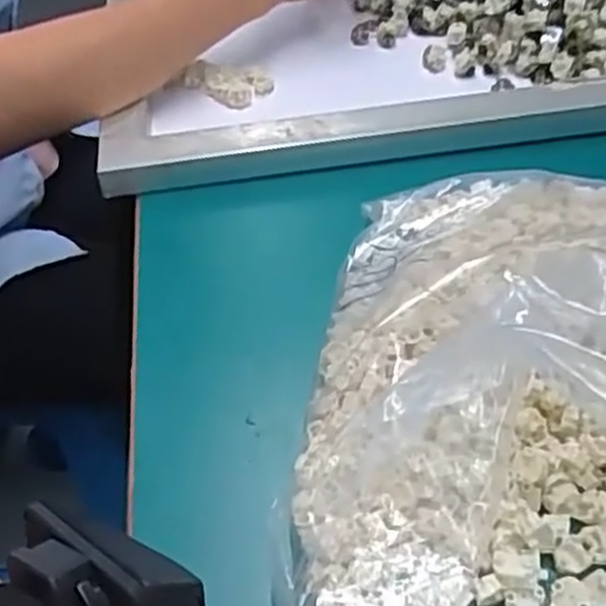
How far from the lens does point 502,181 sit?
0.43 meters

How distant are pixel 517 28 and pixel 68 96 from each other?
0.31 m

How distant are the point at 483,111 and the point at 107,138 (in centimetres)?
23.2

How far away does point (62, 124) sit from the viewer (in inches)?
19.32

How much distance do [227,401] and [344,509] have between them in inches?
10.30

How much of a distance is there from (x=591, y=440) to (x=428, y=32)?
0.38 m

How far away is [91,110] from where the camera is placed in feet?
1.63

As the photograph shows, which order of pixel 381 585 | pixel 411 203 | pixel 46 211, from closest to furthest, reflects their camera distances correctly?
pixel 381 585 → pixel 411 203 → pixel 46 211

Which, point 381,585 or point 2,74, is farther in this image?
point 2,74

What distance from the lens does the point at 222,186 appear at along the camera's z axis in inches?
19.05

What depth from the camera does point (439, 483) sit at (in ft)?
0.96

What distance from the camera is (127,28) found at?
486 millimetres

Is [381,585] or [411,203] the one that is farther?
[411,203]

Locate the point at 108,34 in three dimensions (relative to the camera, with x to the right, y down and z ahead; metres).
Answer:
(-0.119, -0.161, 0.479)

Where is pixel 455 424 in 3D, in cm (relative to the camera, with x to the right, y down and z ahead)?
(6.0, 4.9, 31.2)

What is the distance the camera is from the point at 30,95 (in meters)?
0.47

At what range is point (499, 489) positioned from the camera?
29.9 centimetres

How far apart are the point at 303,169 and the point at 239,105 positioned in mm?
93

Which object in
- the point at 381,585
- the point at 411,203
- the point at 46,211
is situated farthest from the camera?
the point at 46,211

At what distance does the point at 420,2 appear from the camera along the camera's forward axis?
0.60 m

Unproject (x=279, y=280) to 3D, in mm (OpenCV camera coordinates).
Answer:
(-17, -13, 519)

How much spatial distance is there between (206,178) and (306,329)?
4.89 inches
